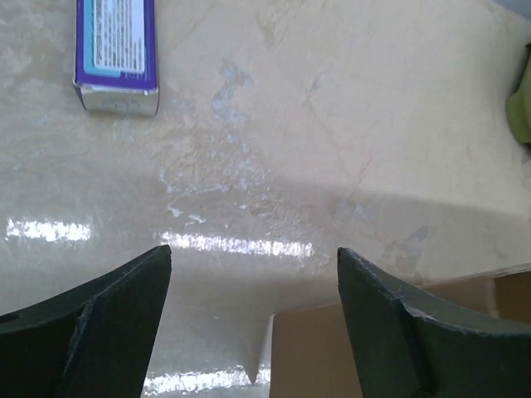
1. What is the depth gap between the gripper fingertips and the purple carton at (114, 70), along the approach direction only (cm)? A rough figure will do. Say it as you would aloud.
twelve centimetres
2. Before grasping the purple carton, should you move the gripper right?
nope
